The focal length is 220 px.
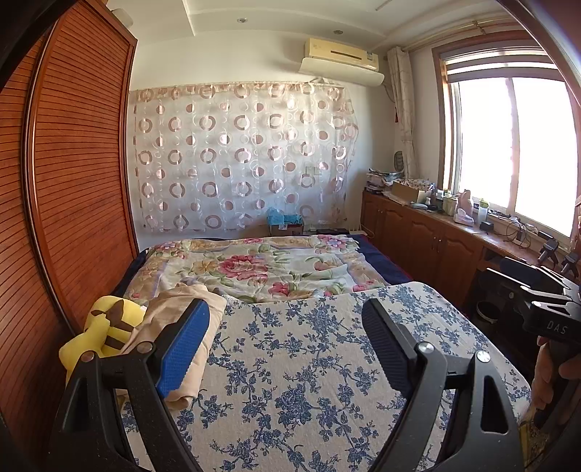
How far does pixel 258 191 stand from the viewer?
2054 mm

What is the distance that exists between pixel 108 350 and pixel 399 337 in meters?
0.573

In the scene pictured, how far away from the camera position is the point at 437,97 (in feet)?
4.544

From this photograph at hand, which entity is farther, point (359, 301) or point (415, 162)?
point (415, 162)

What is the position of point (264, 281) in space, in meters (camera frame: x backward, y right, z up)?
(-1.030, -0.092, -0.173)

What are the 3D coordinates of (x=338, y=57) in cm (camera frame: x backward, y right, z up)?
(-155.8, 51.4, 179.1)

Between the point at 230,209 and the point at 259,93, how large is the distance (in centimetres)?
114.6

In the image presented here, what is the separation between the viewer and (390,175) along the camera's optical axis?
1.939 meters

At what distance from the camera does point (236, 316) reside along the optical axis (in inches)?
16.25

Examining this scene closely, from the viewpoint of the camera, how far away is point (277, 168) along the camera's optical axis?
2.017 metres

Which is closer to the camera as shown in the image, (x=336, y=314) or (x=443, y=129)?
(x=336, y=314)

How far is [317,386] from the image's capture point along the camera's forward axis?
10.59 inches

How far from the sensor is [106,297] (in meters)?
0.469

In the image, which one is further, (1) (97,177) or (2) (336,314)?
(1) (97,177)

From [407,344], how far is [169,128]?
2.214 metres

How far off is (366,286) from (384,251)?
1.139 m

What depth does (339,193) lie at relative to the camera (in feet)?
7.217

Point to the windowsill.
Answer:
(500, 224)
